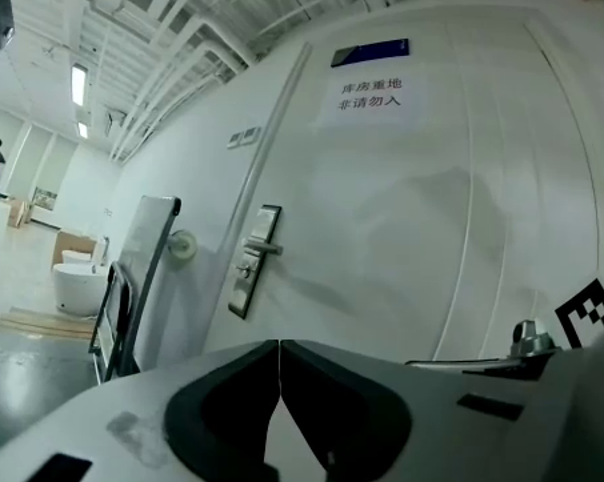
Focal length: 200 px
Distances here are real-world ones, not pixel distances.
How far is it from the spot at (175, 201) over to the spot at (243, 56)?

About 117.1 centimetres.

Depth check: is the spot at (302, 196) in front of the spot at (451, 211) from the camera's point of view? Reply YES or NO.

NO.

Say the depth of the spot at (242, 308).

About 51.4 centimetres.

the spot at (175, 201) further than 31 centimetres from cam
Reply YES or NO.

YES.

